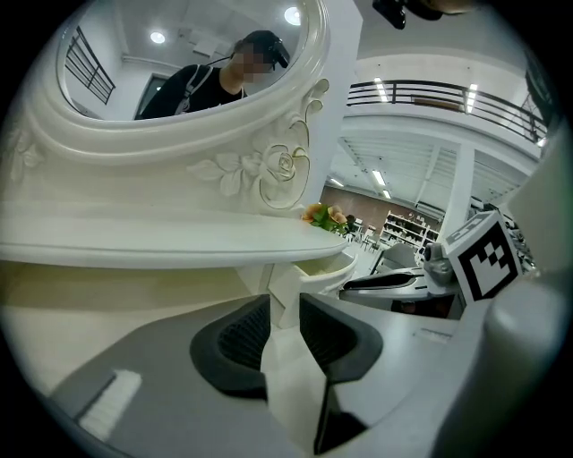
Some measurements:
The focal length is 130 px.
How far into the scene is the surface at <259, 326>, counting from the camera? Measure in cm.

9.2 centimetres

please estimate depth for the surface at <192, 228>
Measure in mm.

113 millimetres

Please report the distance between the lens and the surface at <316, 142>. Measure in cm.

31.4 centimetres

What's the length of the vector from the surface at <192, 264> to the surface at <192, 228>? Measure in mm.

49 millimetres

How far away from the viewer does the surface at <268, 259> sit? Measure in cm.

11.6 centimetres

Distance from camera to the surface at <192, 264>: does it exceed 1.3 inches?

yes

